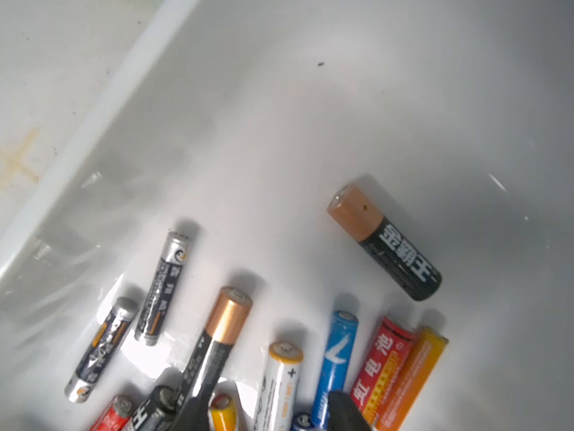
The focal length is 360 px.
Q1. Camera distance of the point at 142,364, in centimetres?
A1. 14.9

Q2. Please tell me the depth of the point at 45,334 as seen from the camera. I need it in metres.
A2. 0.144

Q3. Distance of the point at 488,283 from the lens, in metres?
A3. 0.156

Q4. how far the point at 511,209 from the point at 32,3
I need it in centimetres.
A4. 20.6

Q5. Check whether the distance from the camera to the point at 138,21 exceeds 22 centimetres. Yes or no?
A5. No.

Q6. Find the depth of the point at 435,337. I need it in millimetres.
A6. 150

